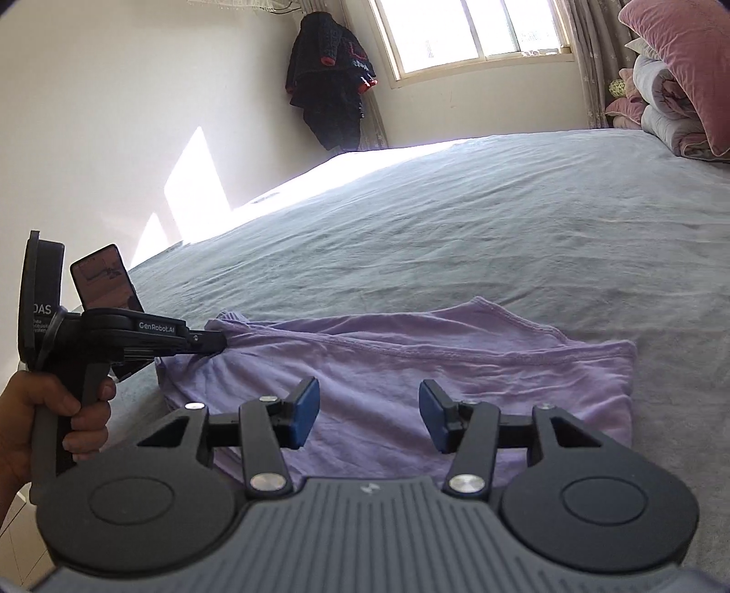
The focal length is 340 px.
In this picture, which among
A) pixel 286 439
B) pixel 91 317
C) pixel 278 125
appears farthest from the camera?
pixel 278 125

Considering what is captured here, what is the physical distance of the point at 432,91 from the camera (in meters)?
2.205

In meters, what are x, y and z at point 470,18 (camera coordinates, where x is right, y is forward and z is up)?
(0.778, 1.799, 2.143)

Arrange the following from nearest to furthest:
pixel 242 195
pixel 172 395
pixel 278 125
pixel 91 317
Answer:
pixel 91 317
pixel 172 395
pixel 242 195
pixel 278 125

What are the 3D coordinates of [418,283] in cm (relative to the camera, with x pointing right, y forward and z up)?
(5.2, 34.7, 2.0)

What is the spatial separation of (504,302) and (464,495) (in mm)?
247

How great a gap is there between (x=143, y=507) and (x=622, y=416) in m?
0.198

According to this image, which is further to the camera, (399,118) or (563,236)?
(399,118)

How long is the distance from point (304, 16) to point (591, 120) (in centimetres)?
229.8

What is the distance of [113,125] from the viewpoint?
45.86 inches

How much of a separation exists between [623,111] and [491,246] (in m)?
1.845

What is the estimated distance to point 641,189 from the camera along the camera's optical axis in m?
0.421

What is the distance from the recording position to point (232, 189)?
1.867 meters

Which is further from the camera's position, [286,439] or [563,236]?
[563,236]

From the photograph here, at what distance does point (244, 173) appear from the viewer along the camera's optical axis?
76.05 inches

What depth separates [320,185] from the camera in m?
1.128

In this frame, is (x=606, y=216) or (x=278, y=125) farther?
(x=278, y=125)

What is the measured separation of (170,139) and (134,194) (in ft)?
1.246

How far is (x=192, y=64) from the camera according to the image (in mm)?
1464

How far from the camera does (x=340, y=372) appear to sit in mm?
248

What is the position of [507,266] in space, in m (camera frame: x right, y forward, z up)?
(0.143, 0.326, 0.037)

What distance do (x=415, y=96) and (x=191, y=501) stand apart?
9.186 ft

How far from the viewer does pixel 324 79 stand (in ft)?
6.745
